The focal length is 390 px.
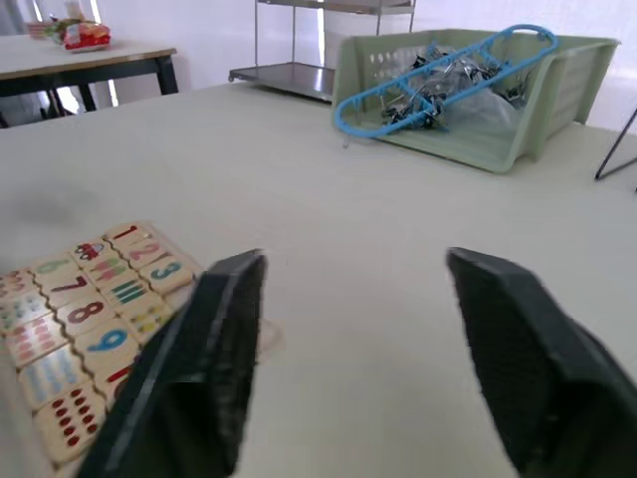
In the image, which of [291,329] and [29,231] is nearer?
[291,329]

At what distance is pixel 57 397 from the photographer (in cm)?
19.8

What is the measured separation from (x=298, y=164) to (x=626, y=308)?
12.47 inches

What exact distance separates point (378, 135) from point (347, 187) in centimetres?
12.0

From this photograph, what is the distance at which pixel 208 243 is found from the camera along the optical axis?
315 millimetres

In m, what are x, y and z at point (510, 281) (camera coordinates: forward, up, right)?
(0.075, -0.008, 0.038)

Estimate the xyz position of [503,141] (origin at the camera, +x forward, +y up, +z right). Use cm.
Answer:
(44.6, 11.3, 21.6)

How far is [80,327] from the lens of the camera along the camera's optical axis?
0.238 m

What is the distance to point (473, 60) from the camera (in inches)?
20.81

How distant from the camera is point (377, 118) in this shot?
514 millimetres

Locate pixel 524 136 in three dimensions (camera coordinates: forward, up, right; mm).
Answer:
(381, 101, 205)

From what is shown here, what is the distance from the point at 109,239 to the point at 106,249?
1.4 cm

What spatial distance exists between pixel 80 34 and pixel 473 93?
52.01 inches

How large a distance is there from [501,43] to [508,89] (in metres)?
0.084

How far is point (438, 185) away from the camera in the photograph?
382mm

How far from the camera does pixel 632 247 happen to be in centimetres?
28.7

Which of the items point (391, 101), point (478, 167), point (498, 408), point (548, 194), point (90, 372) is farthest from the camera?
point (391, 101)

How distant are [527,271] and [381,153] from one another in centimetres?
38.9

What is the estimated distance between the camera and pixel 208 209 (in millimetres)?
360

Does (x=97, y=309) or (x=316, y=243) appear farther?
(x=316, y=243)

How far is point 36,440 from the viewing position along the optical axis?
182 mm

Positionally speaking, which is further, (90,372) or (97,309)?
(97,309)

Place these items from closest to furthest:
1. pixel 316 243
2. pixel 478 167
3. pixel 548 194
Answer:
1. pixel 316 243
2. pixel 548 194
3. pixel 478 167
